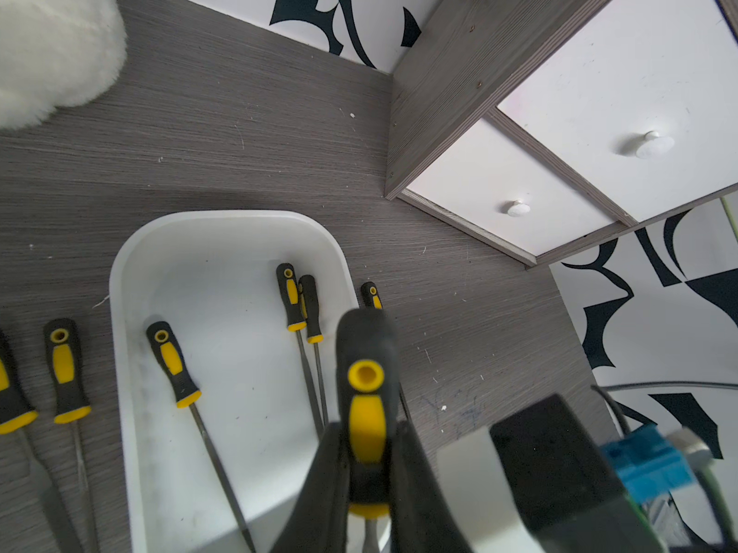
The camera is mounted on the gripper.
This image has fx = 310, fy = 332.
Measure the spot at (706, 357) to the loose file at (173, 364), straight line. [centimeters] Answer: 75.4 cm
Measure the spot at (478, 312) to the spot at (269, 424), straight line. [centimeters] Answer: 32.2 cm
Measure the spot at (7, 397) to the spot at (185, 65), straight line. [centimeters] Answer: 31.8 cm
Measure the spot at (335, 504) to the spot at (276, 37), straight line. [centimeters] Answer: 51.3 cm
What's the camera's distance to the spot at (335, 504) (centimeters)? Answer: 6.5 cm
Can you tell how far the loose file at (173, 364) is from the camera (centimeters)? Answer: 22.2 cm
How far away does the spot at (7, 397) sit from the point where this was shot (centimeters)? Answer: 17.8 cm
